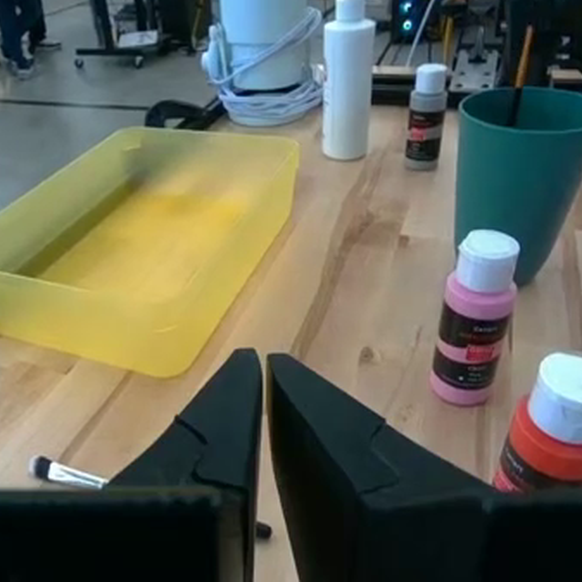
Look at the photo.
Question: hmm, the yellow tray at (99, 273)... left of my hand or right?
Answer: Pretty sure it's left.

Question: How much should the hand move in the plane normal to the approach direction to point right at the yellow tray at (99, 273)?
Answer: It's 0.104 m left and 0.101 m down.

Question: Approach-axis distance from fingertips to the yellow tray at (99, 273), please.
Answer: 0.341 m forward.

